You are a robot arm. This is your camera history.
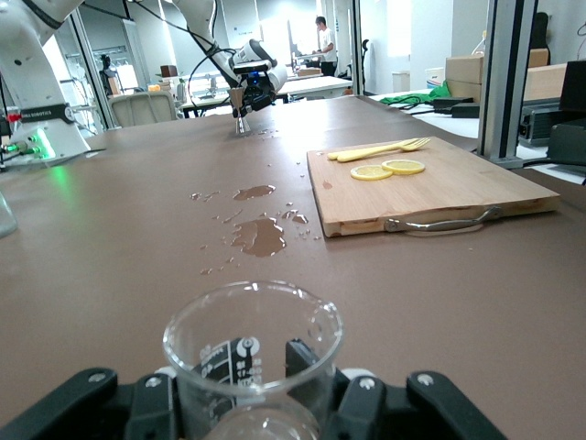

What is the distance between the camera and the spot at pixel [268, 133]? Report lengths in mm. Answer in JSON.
{"estimate_mm": 991}

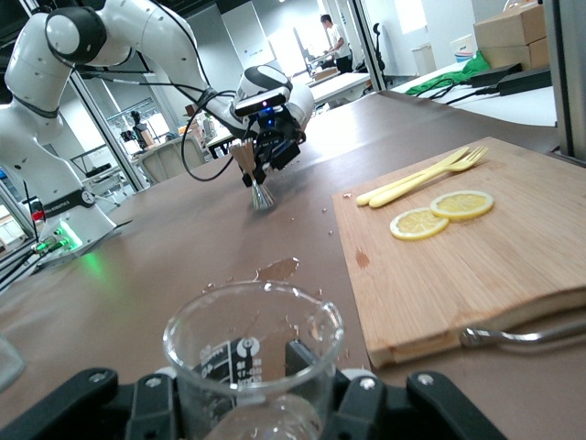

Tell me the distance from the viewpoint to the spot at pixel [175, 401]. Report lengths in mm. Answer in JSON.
{"estimate_mm": 104}

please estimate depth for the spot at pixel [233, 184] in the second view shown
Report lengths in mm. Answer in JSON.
{"estimate_mm": 956}

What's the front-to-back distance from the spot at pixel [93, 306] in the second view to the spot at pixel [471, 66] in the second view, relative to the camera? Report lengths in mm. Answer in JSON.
{"estimate_mm": 446}

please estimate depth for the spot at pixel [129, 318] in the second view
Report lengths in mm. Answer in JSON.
{"estimate_mm": 469}

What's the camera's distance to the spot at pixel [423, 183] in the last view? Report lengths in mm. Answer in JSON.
{"estimate_mm": 440}

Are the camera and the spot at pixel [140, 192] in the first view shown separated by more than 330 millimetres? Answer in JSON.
{"estimate": true}

